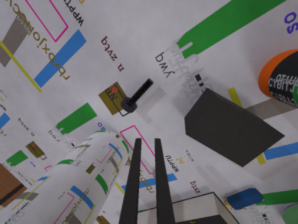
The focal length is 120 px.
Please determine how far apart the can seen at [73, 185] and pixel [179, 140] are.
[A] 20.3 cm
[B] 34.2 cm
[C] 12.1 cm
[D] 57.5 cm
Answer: [C] 12.1 cm
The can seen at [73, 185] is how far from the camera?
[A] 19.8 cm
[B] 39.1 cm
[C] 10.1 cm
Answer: [C] 10.1 cm
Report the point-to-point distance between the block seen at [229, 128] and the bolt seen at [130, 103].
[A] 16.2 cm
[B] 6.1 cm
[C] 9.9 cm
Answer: [C] 9.9 cm
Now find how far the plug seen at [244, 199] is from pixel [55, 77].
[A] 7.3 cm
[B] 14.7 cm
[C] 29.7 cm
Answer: [C] 29.7 cm
